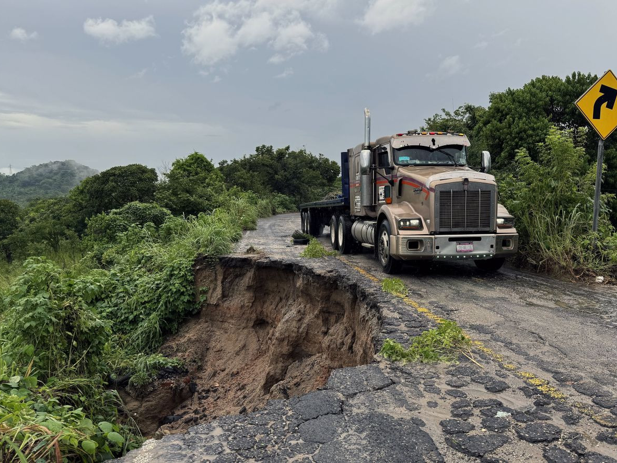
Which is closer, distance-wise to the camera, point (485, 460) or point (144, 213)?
point (485, 460)

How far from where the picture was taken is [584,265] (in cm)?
783

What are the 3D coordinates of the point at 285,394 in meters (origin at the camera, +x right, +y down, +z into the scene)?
(-0.35, 2.48, 6.71)

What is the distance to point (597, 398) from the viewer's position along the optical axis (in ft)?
11.2

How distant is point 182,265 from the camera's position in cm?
1045

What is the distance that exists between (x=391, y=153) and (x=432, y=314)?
453 centimetres

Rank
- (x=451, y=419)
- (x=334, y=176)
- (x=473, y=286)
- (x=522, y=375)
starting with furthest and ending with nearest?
(x=334, y=176), (x=473, y=286), (x=522, y=375), (x=451, y=419)

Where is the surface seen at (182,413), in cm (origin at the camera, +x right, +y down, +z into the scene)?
(-227, 326, 792)

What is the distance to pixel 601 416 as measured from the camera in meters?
3.13

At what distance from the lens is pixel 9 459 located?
2.82m

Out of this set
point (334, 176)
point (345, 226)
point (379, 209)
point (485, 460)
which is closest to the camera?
point (485, 460)

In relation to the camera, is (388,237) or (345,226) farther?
(345,226)

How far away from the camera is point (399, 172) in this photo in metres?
8.92

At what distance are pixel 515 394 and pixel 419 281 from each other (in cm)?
419

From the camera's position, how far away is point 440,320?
5329mm

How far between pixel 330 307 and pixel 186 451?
17.2 ft

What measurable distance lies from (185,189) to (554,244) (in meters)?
16.1

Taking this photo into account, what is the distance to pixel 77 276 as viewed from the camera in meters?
12.5

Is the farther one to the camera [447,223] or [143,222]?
[143,222]

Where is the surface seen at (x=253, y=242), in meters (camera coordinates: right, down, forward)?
(-1.71, 0.35, 13.75)

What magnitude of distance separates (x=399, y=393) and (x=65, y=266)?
15.9 meters

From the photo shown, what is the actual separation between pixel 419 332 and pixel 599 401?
1.84 metres

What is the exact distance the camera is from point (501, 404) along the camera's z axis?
3339 mm
